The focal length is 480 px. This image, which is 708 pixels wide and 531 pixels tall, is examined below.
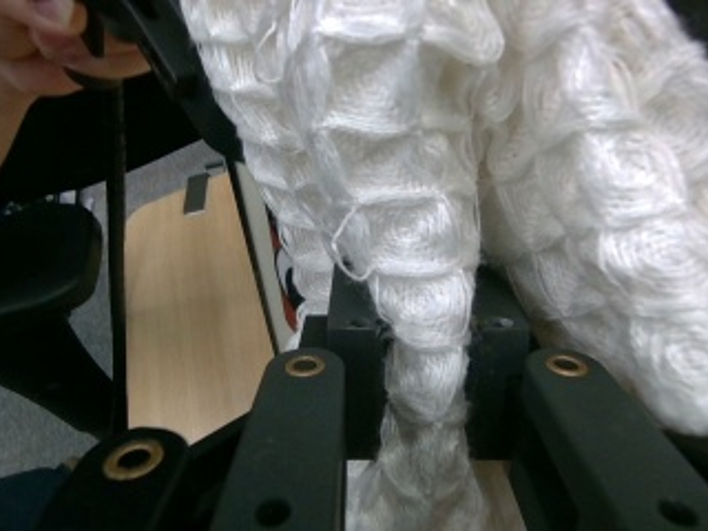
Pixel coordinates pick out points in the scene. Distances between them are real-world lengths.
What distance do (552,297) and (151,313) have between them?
37.6cm

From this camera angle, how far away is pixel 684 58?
6.6 cm

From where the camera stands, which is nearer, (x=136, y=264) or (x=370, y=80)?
(x=370, y=80)

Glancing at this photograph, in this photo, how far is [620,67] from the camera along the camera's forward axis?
0.067 metres

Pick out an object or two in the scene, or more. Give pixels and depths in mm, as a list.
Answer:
- cloth [432, 222]: 74 mm

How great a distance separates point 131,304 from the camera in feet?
1.337

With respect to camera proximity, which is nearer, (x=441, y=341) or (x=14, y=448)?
(x=441, y=341)

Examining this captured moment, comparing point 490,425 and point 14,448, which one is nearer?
point 490,425

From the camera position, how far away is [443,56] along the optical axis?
0.216 feet

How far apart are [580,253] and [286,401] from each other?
0.156ft

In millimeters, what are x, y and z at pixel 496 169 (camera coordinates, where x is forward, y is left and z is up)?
(77, -23, 15)

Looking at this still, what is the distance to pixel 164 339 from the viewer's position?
1.248ft

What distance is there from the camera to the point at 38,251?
1.027 feet

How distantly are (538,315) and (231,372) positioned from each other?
30.2 centimetres

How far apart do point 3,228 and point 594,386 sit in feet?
1.236

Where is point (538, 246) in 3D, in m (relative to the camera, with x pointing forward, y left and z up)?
(0.077, -0.030, 0.003)

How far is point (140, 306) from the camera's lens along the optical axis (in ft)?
1.326

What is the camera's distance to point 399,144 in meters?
0.071
